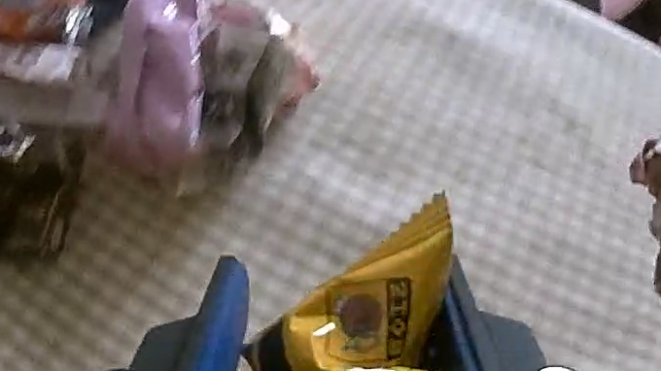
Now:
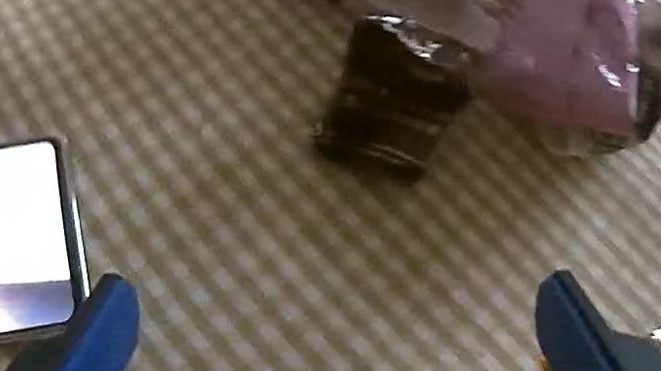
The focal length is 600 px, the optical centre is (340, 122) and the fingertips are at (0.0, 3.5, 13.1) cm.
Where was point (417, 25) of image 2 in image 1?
[22, 127]
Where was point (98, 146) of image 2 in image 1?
out of view
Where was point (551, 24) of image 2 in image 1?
[127, 84]
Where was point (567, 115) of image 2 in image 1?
[153, 162]
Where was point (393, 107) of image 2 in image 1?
[19, 201]
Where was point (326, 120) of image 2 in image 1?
out of view
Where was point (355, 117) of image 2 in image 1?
out of view
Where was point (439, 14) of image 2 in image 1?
[56, 105]
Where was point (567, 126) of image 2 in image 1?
[165, 170]
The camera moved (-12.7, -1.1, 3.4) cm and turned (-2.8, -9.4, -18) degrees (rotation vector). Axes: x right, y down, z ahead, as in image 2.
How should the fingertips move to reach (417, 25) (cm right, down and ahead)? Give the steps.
In image 1: (22, 127)
Lens distortion: too large to triangulate
Depth: about 25.5 cm
Right of the camera = (x - centre x) * depth / focal length = (417 - 340) * 25.5 / 600 = 3.3 cm
Down from the camera = (y - centre y) * depth / focal length = (25 - 122) * 25.5 / 600 = -4.1 cm
Offset = (right, down, depth) - fingertips = (3.3, -4.1, 25.5) - (0.0, 3.5, 13.1) = (3.3, -7.6, 12.4) cm
Between the fingers? no
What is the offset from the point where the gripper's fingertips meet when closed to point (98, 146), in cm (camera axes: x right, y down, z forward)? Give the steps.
In image 1: out of view, so can't triangulate
Depth: about 21.9 cm
Right of the camera: about -9.4 cm
Down from the camera: about 0.9 cm
Offset = (right, down, depth) - fingertips = (-9.4, 0.9, 21.9) - (0.0, 3.5, 13.1) = (-9.4, -2.6, 8.8) cm
Between the fingers? no
